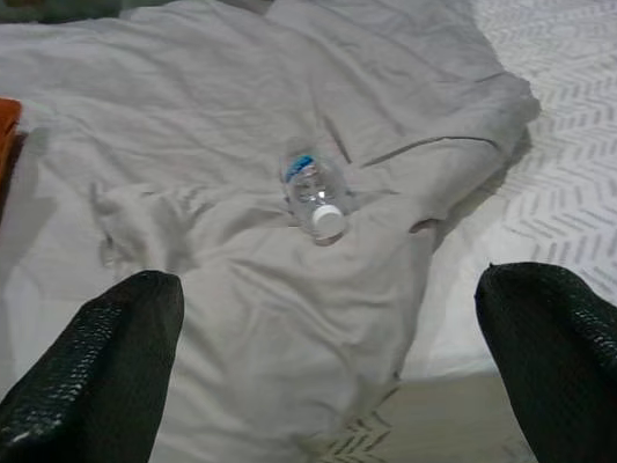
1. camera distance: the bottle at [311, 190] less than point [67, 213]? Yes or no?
Yes
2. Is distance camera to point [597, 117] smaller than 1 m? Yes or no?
Yes
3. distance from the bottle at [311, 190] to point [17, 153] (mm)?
516 mm
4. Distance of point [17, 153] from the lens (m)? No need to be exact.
0.72 m
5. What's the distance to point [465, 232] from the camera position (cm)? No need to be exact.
50 cm
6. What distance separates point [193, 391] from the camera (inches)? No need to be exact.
15 in
